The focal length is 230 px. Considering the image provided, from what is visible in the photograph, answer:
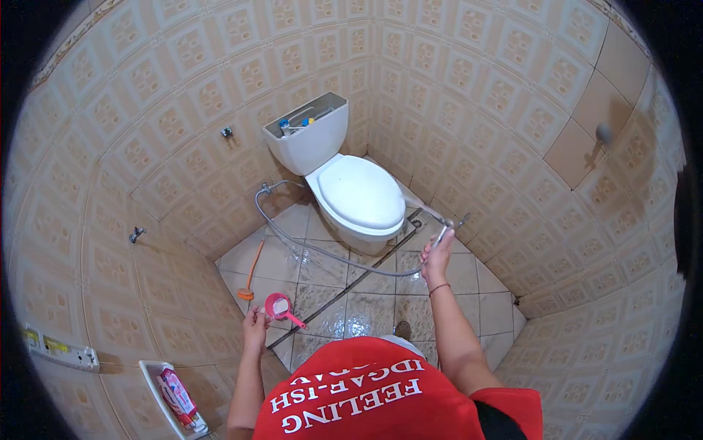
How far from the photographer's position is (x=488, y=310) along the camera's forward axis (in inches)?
48.19

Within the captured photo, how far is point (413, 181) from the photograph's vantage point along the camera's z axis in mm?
1538

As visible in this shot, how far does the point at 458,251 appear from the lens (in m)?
1.49

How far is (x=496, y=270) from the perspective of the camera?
4.208 ft

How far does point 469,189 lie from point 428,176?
0.30 meters

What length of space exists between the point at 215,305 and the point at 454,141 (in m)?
1.50

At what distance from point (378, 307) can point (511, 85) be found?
4.484 feet

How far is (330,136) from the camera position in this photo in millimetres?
1118

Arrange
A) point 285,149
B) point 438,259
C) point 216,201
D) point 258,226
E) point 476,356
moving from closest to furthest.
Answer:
point 476,356
point 438,259
point 285,149
point 216,201
point 258,226

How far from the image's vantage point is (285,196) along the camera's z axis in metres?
1.47

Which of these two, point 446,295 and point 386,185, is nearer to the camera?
point 446,295

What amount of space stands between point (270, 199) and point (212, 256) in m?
0.56

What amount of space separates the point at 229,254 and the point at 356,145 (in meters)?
1.18

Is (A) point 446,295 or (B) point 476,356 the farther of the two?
(A) point 446,295

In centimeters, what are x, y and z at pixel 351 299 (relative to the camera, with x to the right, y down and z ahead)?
(2.5, 47.6, 132.8)

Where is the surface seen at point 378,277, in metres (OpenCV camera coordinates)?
(0.194, 0.350, 1.376)

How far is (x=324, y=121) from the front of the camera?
3.244ft

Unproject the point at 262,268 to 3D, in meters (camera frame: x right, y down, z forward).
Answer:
(-0.542, 0.299, 1.350)

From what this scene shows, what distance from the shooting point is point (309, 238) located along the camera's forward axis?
146.3 centimetres

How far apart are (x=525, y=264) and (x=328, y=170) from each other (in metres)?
1.30

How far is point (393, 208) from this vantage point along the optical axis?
1066 mm

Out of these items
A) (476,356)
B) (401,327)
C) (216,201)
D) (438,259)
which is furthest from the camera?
(401,327)

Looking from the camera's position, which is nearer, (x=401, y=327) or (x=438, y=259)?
(x=438, y=259)
